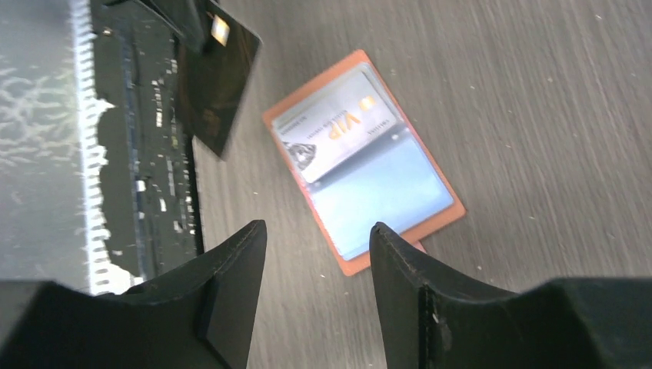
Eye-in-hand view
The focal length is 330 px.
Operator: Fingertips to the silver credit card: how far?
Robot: roughly 14.1 centimetres
